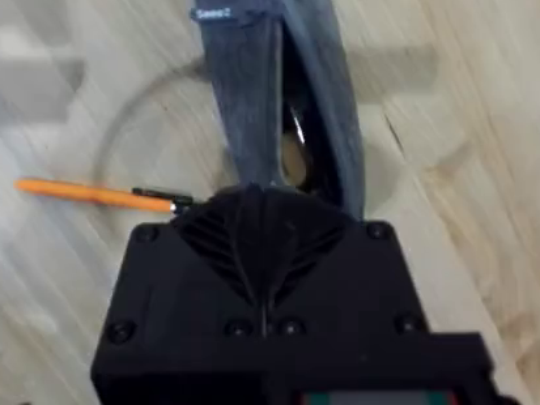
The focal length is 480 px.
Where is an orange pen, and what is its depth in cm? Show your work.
Position in the image: (39, 187)
Opposite edges: (16, 183), (175, 206)
Apparent size = sqrt((175 - 16)^2 + (206 - 183)^2) = 161 px
Real size: about 11.5 cm
Depth = focal length * real size / apparent size = 480 * 11.5 / 161 = 34.3 cm
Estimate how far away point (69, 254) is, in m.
0.36
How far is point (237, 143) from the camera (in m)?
0.30
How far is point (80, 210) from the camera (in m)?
0.35
